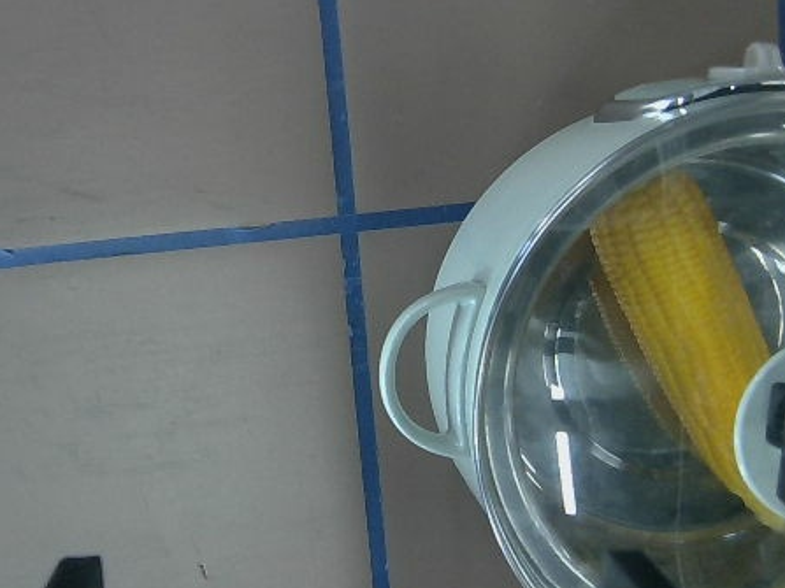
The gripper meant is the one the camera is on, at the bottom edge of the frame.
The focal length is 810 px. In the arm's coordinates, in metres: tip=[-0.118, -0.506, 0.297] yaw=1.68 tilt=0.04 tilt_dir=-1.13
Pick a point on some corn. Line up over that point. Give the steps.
Corn: pixel (673, 278)
Spot straight below the gripper: (324, 320)
Offset right in the picture ≈ 0.151 m
Offset up in the picture ≈ 0.035 m
Picture right, in the arm's axes = (cos(yaw), sin(yaw)) = (cos(1.68), sin(1.68)) = (-0.109, 0.994)
Picture up, in the arm's axes = (-sin(yaw), cos(yaw)) = (-0.994, -0.109)
Move = offset right × picture right + offset up × picture up = 0.151 × (-0.109, 0.994) + 0.035 × (-0.994, -0.109) = (-0.051, 0.146) m
New position = tip + move = (-0.118, -0.506) + (-0.051, 0.146) = (-0.169, -0.360) m
Distance to move = √((-0.051)² + 0.146²) = 0.155 m
Lined up before moving (within 0.02 m)? 0.155 ≥ 0.02, so no
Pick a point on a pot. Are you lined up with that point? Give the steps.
Pot: pixel (564, 427)
Spot straight below the gripper: (324, 320)
Offset right in the picture ≈ 0.121 m
Offset up in the picture ≈ -0.049 m
Picture right, in the arm's axes = (cos(yaw), sin(yaw)) = (cos(1.68), sin(1.68)) = (-0.109, 0.994)
Picture up, in the arm's axes = (-sin(yaw), cos(yaw)) = (-0.994, -0.109)
Move = offset right × picture right + offset up × picture up = 0.121 × (-0.109, 0.994) + (-0.049) × (-0.994, -0.109) = (0.036, 0.126) m
New position = tip + move = (-0.118, -0.506) + (0.036, 0.126) = (-0.082, -0.380) m
Distance to move = √(0.036² + 0.126²) = 0.131 m
Lined up (within 0.02 m)? 0.131 ≥ 0.02, so no
